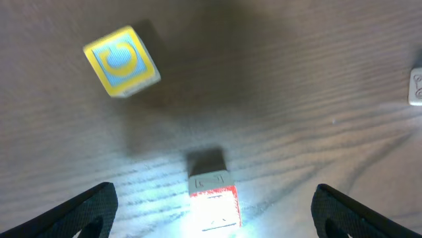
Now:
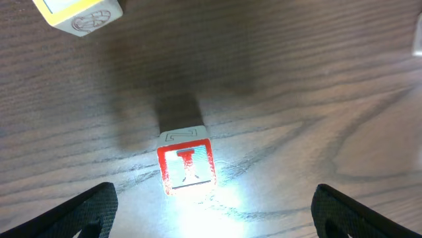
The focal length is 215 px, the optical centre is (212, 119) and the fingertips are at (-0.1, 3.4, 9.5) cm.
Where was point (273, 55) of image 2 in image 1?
[286, 107]
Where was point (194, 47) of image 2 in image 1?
[219, 102]
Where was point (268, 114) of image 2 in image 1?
[283, 159]
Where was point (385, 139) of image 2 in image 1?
[391, 180]
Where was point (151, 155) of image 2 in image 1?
[179, 197]
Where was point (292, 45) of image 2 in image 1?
[302, 99]
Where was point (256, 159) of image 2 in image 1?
[273, 200]
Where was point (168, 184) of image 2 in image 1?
[198, 227]
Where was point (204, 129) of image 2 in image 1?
[228, 175]
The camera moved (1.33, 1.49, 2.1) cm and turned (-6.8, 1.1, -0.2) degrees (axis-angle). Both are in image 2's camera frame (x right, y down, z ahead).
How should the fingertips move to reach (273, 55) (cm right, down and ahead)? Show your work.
Same point in image 1: (286, 107)
Lens distortion: small
With the camera's turn undone = (286, 107) rotated by (6.8, -1.1, 0.2) degrees = (282, 82)
Shift in y = 82 - 55 = 27 px
Pixels from centre = 82 - 119 = -37 px
Depth = (focal length * move down - pixels from centre * move ahead) / shift = (215 * 1.49 - (-37) * 2.1) / 27 = (320.35 - (-77.7)) / 27 = 398.05 / 27 = 14.7 cm
Right of the camera = (x - centre x) * depth / focal length = (273 - 212) * 14.7 / 215 = 4.2 cm
Down from the camera = (y - centre y) * depth / focal length = (55 - 119) * 14.7 / 215 = -4.4 cm
From the fingertips = (right, down, depth) - fingertips = (4.2, -4.4, 14.7) - (-0.1, 3.4, 9.5) = (4.3, -7.8, 5.2) cm
Between the fingers? no
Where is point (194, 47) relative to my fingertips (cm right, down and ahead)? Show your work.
Same point in image 1: (219, 102)
Lens distortion: small
With the camera's turn undone = (219, 102) rotated by (6.8, -1.1, 0.2) degrees = (215, 76)
Shift in y = 76 - 47 = 29 px
Pixels from centre = 76 - 119 = -43 px
Depth = (focal length * move down - pixels from centre * move ahead) / shift = (215 * 1.49 - (-43) * 2.1) / 29 = (320.35 - (-90.3)) / 29 = 410.65 / 29 = 14.2 cm
Right of the camera = (x - centre x) * depth / focal length = (194 - 212) * 14.2 / 215 = -1.2 cm
Down from the camera = (y - centre y) * depth / focal length = (47 - 119) * 14.2 / 215 = -4.8 cm
From the fingertips = (right, down, depth) - fingertips = (-1.2, -4.8, 14.2) - (-0.1, 3.4, 9.5) = (-1.1, -8.2, 4.7) cm
Between the fingers? no
